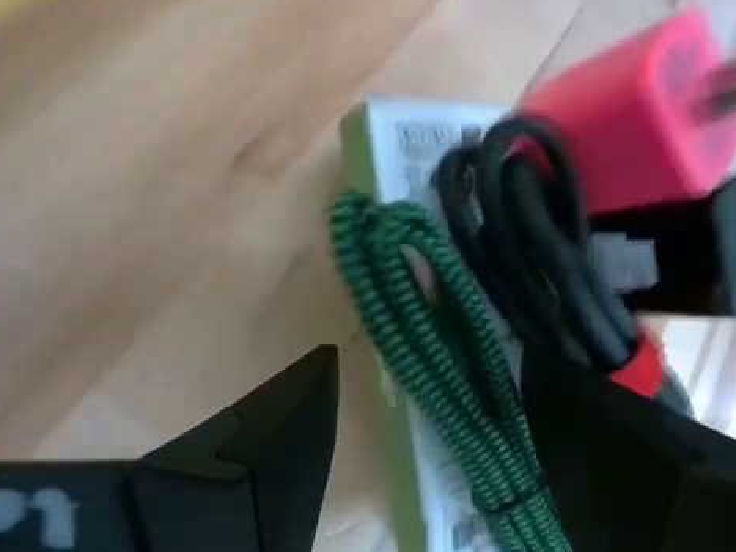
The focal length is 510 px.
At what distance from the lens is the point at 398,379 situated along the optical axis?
106 mm

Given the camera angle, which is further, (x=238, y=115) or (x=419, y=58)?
(x=419, y=58)

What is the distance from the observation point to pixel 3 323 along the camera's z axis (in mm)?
99

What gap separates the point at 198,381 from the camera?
11.9 cm

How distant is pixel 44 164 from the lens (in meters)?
0.104

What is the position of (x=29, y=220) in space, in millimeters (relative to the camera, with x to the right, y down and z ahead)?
(-67, -11, 102)

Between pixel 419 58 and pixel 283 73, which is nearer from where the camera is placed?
pixel 283 73

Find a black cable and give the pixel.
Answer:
(543, 214)

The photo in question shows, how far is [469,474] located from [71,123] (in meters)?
0.112

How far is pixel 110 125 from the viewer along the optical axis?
111 millimetres

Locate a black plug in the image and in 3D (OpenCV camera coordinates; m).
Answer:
(716,246), at (0.078, -0.007, 0.110)

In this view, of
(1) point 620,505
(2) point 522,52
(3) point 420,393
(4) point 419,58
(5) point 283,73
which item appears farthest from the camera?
(2) point 522,52

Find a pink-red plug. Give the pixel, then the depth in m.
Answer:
[637, 103], 0.100 m

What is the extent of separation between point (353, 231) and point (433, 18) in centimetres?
9.7

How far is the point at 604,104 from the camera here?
0.105 metres

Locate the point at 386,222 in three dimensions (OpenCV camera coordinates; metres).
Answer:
(0.004, -0.011, 0.102)

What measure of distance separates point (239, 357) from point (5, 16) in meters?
0.084

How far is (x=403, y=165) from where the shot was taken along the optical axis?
0.112 m

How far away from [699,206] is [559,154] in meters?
0.035

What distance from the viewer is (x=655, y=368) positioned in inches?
4.40

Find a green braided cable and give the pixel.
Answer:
[456,346]
